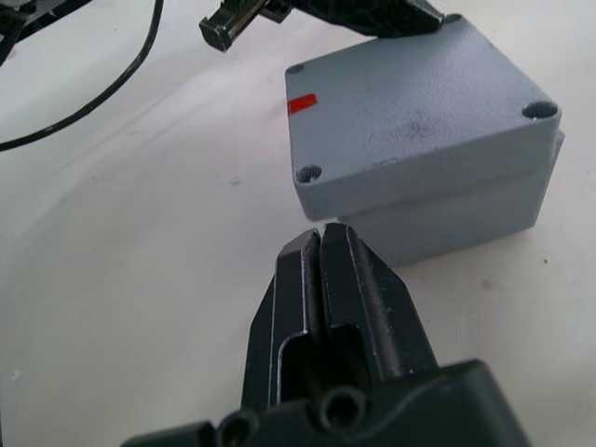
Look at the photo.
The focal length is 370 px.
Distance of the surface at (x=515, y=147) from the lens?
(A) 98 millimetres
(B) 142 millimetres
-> (A)
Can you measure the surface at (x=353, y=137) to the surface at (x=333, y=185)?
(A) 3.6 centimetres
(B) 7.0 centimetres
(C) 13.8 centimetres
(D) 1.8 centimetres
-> (D)
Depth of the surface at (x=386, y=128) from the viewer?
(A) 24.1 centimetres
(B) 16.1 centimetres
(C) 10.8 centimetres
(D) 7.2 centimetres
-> (C)
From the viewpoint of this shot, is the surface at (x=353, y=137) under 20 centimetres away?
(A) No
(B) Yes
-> (B)
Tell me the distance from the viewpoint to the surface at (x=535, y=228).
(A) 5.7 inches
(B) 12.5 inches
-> (A)
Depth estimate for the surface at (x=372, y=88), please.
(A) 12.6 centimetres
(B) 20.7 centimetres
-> (A)
